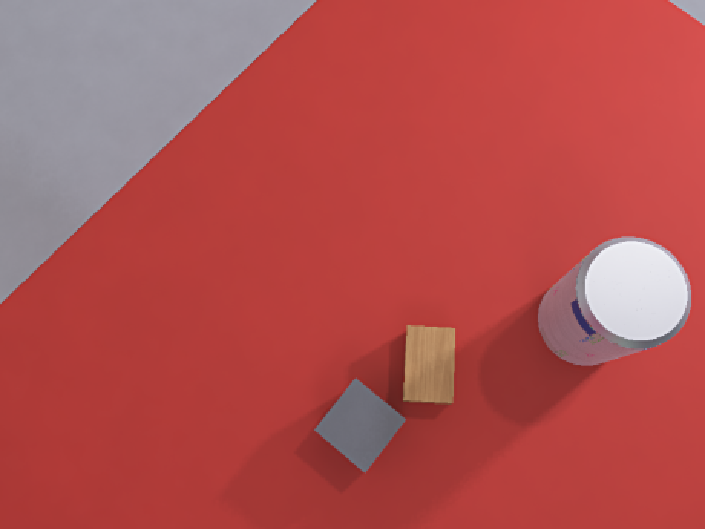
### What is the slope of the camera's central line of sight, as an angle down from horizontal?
76°

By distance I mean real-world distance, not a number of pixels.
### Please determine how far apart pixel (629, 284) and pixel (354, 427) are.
7.8 inches

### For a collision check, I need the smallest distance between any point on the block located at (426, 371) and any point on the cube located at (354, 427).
0.4 inches

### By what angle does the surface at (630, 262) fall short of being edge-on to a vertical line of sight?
90°

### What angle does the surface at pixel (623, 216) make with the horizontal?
0°

